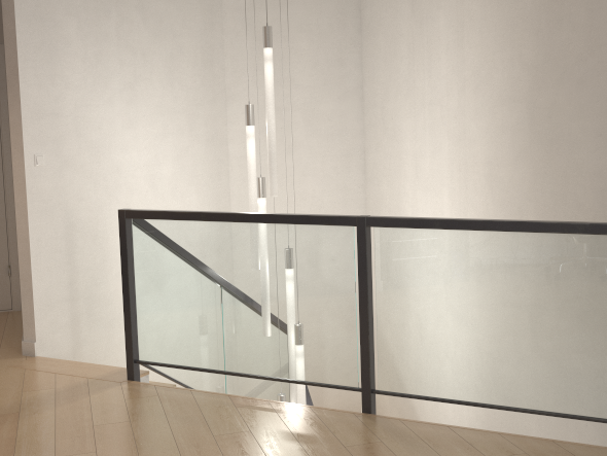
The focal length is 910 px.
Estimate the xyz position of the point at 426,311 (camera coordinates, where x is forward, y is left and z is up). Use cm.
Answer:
(442, -60, -40)

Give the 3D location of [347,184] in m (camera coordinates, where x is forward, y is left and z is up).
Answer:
(8.13, -0.39, 0.39)

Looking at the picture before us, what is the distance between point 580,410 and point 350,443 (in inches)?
41.7

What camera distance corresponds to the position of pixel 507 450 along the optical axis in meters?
4.05

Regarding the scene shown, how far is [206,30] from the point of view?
295 inches

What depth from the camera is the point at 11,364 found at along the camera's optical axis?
5.86m

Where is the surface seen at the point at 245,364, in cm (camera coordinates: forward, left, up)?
(500, 31, -74)

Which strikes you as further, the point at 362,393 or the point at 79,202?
the point at 79,202

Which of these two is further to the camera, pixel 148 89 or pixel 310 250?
pixel 148 89

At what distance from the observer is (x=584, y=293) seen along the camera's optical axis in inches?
158

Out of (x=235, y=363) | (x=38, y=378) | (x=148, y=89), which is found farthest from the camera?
(x=148, y=89)

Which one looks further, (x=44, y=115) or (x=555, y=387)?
(x=44, y=115)

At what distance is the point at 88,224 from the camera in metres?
6.41

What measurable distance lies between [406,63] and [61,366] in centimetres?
337

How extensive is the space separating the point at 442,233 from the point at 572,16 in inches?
55.3

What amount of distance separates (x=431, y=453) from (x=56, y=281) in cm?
312

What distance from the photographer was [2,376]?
18.4ft

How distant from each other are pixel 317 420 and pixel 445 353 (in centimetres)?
73

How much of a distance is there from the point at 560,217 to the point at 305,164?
11.1ft

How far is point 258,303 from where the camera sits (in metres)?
4.91

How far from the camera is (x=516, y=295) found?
13.7 feet

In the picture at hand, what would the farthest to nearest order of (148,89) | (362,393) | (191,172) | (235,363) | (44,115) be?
1. (191,172)
2. (148,89)
3. (44,115)
4. (235,363)
5. (362,393)

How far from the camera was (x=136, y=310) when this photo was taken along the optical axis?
17.7ft
